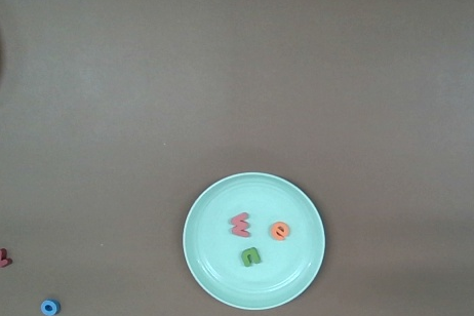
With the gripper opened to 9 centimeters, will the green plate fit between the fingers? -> no
